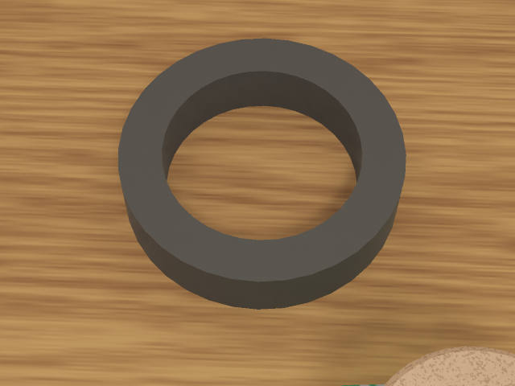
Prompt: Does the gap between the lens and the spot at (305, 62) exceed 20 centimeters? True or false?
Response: True.

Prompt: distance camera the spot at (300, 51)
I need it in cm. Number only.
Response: 41.2

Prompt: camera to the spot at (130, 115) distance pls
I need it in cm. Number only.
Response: 39.6

